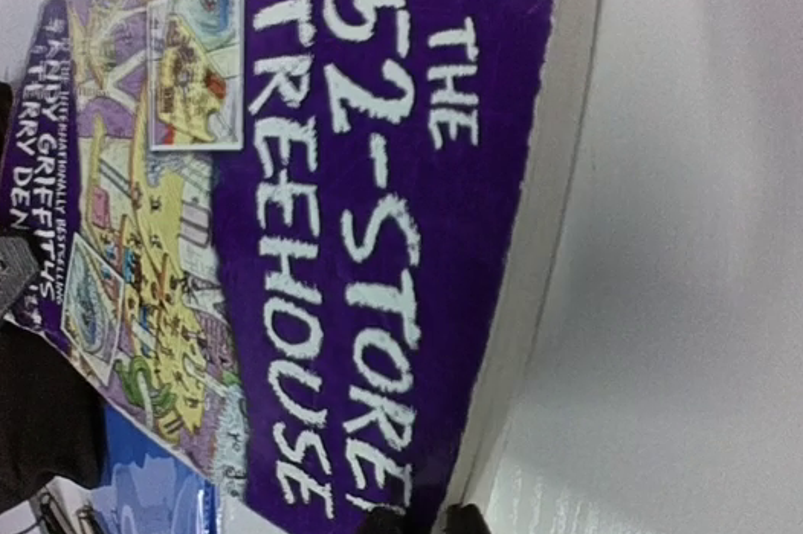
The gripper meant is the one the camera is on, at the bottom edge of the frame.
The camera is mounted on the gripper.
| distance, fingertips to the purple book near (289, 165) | 74 millimeters |
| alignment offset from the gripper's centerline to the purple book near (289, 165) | left: 28 millimeters and up: 62 millimeters |
